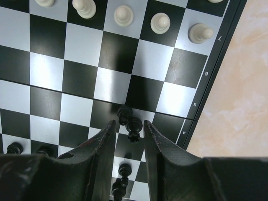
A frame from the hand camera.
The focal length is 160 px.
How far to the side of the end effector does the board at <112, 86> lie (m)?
Left 0.017 metres.
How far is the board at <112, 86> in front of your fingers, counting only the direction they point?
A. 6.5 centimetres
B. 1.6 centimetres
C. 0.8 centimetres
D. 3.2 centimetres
D.
